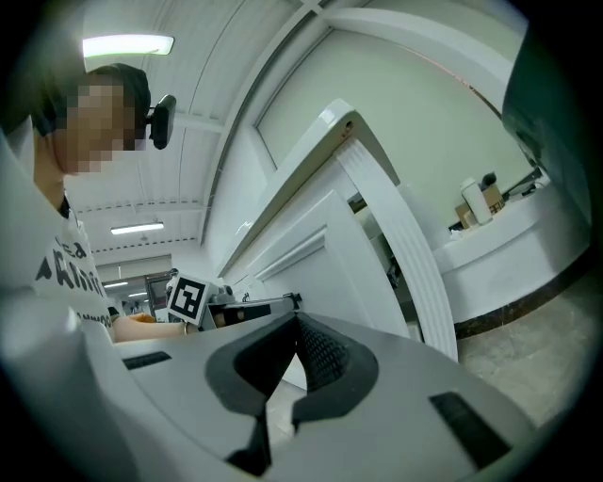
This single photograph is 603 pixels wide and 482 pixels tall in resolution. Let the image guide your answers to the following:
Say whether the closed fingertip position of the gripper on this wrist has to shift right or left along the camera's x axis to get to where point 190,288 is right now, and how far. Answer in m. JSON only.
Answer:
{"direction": "left", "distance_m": 0.149}

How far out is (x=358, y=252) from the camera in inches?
6.21

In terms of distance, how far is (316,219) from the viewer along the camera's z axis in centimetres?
19.2

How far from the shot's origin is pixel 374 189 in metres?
0.19

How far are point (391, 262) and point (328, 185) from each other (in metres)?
0.17

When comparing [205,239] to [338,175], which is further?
[205,239]

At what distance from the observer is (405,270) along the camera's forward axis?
17.5 cm

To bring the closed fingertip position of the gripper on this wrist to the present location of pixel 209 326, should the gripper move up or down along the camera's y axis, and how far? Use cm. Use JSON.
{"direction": "down", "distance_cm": 5.9}

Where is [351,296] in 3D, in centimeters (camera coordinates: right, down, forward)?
(6.7, 6.9, 17.0)

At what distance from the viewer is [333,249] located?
181 millimetres

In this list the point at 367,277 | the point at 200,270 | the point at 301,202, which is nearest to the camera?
the point at 367,277

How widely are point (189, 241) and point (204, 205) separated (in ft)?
6.71

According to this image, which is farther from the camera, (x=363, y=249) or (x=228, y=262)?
(x=228, y=262)

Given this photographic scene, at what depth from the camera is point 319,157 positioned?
0.24m

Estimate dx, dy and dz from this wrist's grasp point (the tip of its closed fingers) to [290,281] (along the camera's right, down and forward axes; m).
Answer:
(-0.008, 0.017, 0.145)

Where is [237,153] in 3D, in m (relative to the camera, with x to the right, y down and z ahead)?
(-0.809, -1.172, 1.623)

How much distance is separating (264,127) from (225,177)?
1.00 m

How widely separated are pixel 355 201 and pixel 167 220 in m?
4.21

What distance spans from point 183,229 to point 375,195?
4.62 meters

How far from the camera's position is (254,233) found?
438 mm

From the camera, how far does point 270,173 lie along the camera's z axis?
1.28m

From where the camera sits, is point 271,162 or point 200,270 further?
point 200,270

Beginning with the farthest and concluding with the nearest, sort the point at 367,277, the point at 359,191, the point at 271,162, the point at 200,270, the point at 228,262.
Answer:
the point at 200,270 > the point at 271,162 > the point at 228,262 > the point at 359,191 > the point at 367,277

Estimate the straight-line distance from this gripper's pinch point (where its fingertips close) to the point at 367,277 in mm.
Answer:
98

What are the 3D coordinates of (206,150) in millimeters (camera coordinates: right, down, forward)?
(-1497, -1499, 1834)

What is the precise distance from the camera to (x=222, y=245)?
2447 mm

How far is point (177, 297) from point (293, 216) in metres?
0.27
